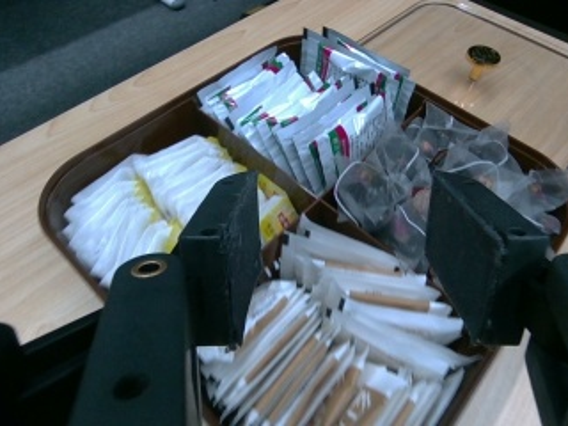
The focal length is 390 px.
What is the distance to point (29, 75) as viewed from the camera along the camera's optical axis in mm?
1504

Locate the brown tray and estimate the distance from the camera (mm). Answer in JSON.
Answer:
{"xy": [55, 187], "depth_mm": 241}

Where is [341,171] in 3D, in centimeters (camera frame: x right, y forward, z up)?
(3.8, 24.9, 2.7)

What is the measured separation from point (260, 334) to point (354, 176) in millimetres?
104

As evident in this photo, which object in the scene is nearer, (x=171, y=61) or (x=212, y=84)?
(x=212, y=84)

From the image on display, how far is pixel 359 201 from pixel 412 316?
0.071m

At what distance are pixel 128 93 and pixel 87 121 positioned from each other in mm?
47

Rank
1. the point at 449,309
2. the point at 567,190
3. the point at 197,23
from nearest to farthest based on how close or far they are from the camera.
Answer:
the point at 449,309 → the point at 567,190 → the point at 197,23

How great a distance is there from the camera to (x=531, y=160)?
0.803 ft

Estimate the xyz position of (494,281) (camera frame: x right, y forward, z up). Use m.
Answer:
(0.042, 0.074, -0.014)

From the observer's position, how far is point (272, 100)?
291mm

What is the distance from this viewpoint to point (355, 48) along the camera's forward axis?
0.296m

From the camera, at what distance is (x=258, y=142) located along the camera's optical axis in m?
0.276

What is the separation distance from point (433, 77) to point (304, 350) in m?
0.323

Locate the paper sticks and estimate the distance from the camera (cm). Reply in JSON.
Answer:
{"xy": [359, 311], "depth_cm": 19.9}

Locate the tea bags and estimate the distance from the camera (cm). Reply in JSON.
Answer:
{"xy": [403, 178], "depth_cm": 23.8}

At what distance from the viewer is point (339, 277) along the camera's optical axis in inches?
8.24

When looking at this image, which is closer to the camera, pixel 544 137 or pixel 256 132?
pixel 256 132

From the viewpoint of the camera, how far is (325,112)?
268 mm

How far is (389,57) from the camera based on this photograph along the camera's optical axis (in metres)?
0.406
